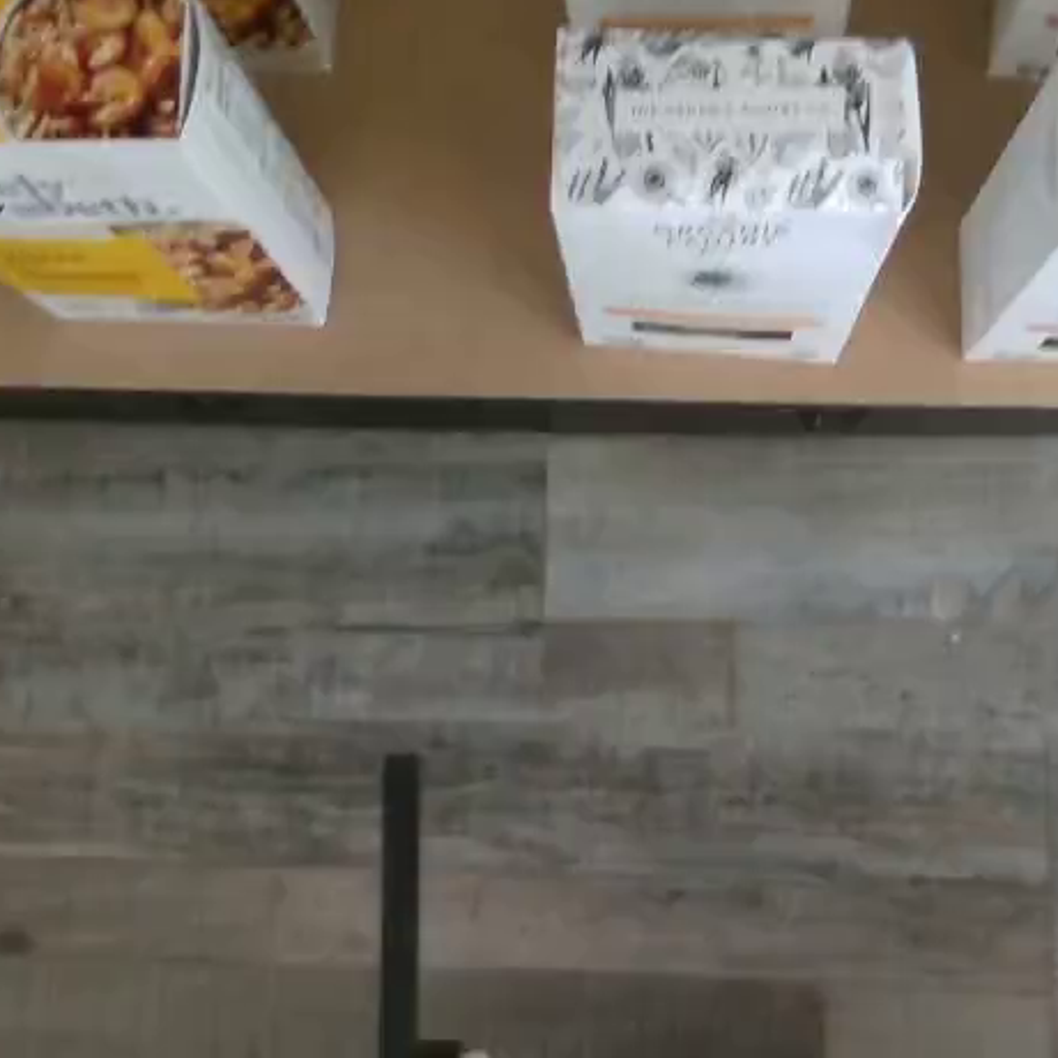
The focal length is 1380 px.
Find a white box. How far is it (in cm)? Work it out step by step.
Position in the image: (737, 173)
Endpoints: (552, 188), (913, 203)
Size in pixels = √((913 - 552)² + (203 - 188)²) = 361 px
True size ≈ 12.1 cm
Depth = focal length · true size / size in pixels = 1380 · 12.1 / 361 = 46.3 cm
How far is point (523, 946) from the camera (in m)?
0.68
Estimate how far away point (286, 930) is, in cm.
69.3
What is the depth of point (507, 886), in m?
0.69
